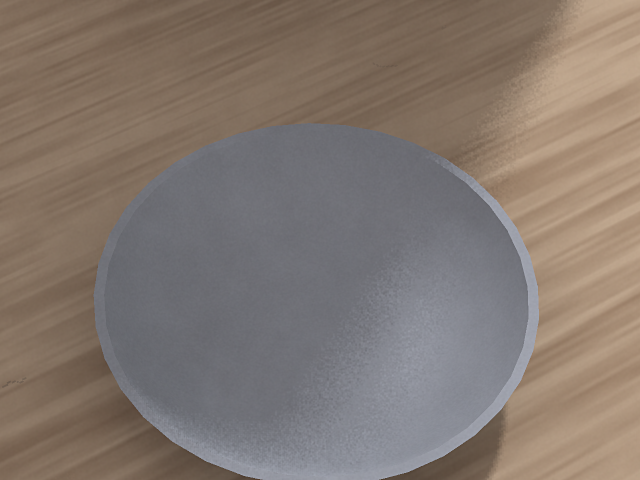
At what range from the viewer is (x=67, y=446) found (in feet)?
1.625

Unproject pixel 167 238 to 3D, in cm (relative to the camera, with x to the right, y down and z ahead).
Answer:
(-4.6, 0.0, 52.4)

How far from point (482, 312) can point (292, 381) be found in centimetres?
6.0

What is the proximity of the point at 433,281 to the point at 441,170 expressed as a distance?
0.034m

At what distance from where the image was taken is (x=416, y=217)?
0.535 m

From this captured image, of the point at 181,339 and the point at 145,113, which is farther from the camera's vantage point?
the point at 145,113

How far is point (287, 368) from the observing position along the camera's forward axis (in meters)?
0.508

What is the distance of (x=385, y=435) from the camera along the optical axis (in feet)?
1.615

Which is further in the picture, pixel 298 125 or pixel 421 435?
pixel 298 125

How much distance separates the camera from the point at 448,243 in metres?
0.529

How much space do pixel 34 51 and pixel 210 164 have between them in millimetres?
93

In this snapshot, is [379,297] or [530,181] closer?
[379,297]

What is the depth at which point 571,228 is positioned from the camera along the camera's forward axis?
54.8 cm

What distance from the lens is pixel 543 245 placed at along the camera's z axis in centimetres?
54.4

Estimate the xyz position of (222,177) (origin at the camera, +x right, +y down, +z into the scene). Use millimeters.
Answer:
(-30, -19, 535)

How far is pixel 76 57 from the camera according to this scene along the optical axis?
1.925 ft

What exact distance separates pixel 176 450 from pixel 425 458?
7.4 cm
